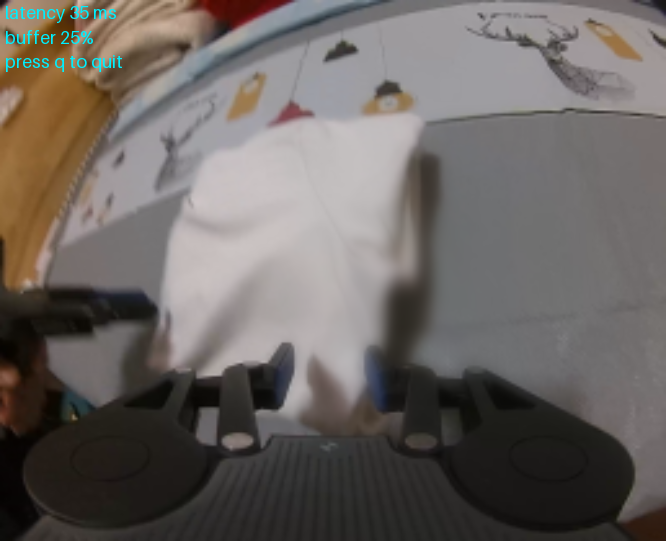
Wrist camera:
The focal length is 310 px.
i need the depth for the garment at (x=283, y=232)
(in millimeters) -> The garment at (x=283, y=232) sits about 192 mm away.
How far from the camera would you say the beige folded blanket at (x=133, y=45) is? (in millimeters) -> 602 mm, roughly.
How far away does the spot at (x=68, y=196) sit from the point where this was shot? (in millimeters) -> About 776 mm from the camera.
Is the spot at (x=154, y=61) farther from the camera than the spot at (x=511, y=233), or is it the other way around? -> The spot at (x=154, y=61) is farther.
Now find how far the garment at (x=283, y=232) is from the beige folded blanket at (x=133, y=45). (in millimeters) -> My estimate is 985 mm.
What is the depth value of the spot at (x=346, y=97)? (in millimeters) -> It's about 334 mm away.
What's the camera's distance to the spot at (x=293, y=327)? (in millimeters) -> Around 172 mm.
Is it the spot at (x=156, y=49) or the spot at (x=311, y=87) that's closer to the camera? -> The spot at (x=311, y=87), by the look of it.
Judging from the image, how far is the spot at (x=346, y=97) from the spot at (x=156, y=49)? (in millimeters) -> My estimate is 796 mm.
